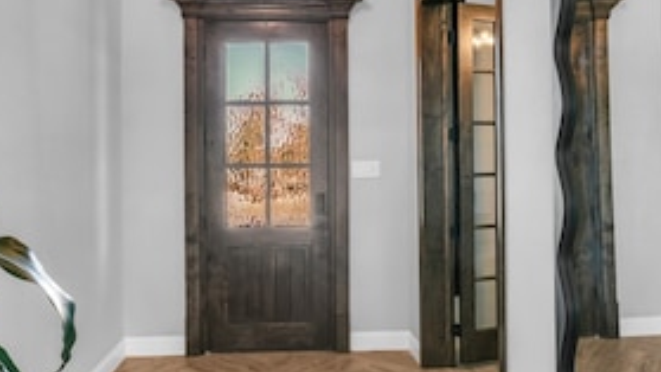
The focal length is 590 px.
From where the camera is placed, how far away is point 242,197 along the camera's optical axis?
360 centimetres

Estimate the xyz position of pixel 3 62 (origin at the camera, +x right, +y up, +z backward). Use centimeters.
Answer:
(-116, 44, -202)

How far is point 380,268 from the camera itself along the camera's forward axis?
3.69 metres

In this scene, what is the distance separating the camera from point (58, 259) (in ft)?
8.17

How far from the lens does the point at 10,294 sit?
1987 mm

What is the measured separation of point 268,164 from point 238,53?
0.71m

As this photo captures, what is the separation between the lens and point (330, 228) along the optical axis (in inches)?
143

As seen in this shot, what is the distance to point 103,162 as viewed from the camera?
123 inches

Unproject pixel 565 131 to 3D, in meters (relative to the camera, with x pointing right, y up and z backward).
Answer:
(0.63, 0.15, -1.63)

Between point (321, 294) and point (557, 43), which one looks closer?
point (557, 43)

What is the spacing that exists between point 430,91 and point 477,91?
0.27 m

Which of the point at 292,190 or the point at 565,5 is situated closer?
the point at 565,5

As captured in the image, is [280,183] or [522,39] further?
[280,183]

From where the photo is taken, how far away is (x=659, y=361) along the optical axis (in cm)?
131

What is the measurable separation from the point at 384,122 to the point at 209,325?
1.65m

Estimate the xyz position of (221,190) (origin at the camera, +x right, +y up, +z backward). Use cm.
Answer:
(-68, -3, -358)

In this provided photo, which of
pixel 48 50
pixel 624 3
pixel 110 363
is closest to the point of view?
pixel 624 3

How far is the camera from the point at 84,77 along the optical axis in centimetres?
283

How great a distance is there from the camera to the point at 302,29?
360cm

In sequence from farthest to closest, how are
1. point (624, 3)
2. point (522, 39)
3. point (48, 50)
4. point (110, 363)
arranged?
point (110, 363) > point (48, 50) > point (522, 39) > point (624, 3)

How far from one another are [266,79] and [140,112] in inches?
31.0

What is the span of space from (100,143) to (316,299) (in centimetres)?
156

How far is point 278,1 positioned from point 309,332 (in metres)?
2.03
